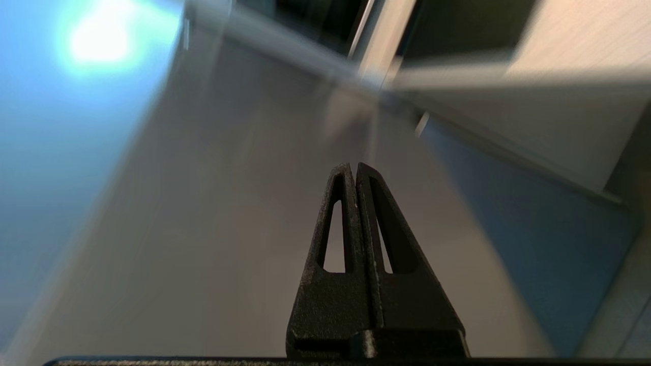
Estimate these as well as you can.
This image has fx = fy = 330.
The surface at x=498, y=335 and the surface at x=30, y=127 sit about 924 millimeters from each other.
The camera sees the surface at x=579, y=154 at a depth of 810 millimeters.
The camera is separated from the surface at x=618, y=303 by 859 millimeters.
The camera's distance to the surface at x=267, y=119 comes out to 484 millimeters.
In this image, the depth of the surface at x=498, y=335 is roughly 746 millimeters.
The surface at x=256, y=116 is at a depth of 478 millimeters.
